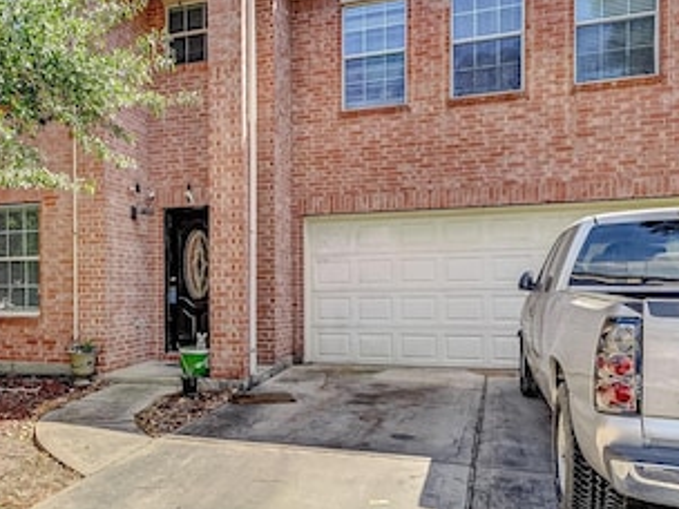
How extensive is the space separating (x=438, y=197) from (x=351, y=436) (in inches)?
181

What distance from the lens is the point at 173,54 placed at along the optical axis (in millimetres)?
9413

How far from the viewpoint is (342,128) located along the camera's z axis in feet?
32.3

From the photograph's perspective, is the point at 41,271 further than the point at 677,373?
Yes

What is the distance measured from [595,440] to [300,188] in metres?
7.06

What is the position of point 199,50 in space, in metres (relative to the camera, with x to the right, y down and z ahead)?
(-2.23, -3.22, 9.46)

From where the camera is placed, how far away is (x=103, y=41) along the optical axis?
7.78 meters

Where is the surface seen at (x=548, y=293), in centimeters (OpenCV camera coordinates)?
(167, 33, 560)

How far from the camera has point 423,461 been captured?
519 cm

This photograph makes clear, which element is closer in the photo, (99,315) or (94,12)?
(94,12)

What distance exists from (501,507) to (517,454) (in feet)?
4.09

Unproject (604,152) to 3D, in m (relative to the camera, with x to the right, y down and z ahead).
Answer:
(3.46, -1.38, 9.29)

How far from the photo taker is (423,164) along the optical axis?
962 centimetres

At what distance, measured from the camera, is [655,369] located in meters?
3.23

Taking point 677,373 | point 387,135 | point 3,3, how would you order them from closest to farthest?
point 677,373 → point 3,3 → point 387,135

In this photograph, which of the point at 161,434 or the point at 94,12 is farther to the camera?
the point at 94,12

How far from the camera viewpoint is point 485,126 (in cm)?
950

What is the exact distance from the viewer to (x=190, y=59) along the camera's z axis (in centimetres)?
945

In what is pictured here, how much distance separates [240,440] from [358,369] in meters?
3.91

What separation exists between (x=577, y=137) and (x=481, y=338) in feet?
10.1

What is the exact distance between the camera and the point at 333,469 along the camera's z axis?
490 cm

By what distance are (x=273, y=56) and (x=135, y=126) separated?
2.32 m

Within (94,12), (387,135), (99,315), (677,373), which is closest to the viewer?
(677,373)
